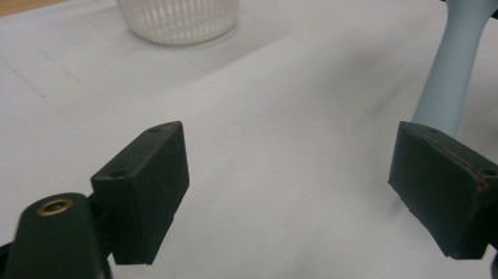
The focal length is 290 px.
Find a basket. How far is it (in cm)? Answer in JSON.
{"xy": [173, 23], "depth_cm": 27.8}
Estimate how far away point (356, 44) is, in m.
0.346
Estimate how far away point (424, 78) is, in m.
0.315
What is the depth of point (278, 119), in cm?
24.8
